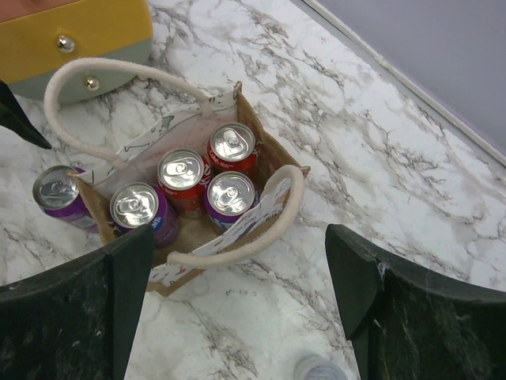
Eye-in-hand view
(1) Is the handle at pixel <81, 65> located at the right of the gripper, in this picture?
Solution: no
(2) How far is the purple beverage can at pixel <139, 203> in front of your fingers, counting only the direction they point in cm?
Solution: 13.3
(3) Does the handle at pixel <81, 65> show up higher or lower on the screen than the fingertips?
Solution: higher
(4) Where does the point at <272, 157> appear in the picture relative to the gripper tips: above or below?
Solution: above
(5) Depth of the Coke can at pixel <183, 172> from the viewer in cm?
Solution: 36.2
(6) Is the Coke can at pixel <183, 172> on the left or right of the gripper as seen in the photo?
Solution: left
